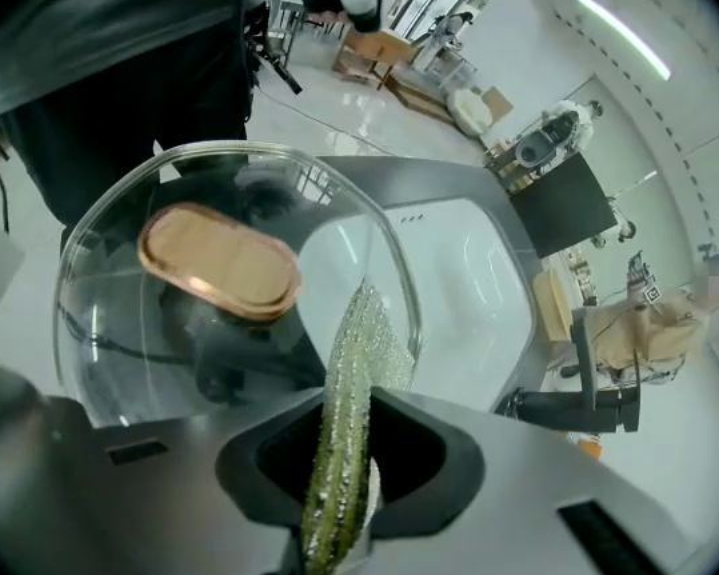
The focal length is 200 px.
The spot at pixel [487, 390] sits 24.5 cm from the camera.
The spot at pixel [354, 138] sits 151.7 cm from the camera.
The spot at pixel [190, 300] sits 11.2 cm from the camera.
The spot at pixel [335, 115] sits 153.5 cm from the camera.
